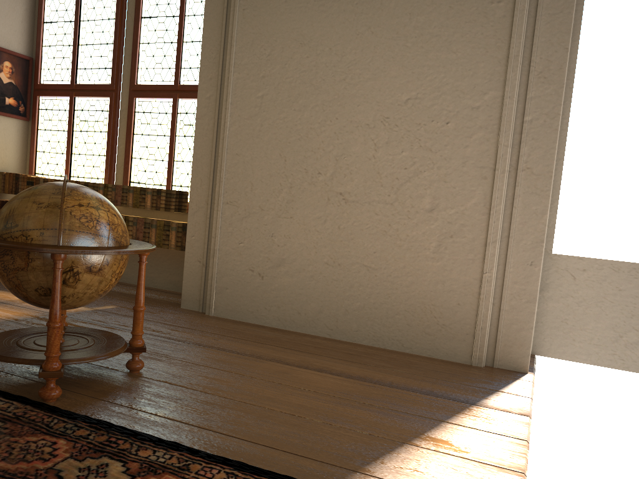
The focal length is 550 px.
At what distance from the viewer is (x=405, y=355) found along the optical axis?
5555mm

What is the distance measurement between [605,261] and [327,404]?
12.0 ft

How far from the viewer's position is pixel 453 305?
5.46 m

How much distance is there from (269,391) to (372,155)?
9.06 feet

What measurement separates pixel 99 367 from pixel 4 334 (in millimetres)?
709

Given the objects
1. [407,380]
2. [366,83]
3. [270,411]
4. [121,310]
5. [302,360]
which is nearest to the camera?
[270,411]

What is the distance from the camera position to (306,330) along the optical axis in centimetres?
608

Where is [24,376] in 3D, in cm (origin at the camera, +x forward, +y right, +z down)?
(390, -208, 89)

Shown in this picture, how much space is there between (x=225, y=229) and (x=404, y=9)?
10.00 ft

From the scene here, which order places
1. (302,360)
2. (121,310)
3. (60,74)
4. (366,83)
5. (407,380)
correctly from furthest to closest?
(60,74), (121,310), (366,83), (302,360), (407,380)

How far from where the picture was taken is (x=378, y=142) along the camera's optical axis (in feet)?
18.7

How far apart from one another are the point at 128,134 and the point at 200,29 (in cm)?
183

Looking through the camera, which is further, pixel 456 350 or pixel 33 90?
pixel 33 90

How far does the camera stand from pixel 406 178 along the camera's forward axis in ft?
18.4

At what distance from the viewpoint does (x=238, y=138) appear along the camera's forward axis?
6331mm

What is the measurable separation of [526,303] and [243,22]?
4302 millimetres

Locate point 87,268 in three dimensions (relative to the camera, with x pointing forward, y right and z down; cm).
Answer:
(365, -153, 12)

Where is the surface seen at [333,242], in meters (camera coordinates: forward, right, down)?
(5.93, 0.15, -0.08)

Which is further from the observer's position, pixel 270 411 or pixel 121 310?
pixel 121 310

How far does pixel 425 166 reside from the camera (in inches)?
218

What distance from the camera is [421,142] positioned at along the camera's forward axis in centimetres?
553

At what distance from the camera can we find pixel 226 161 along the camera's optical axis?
21.0ft

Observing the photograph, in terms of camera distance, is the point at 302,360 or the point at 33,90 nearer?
the point at 302,360
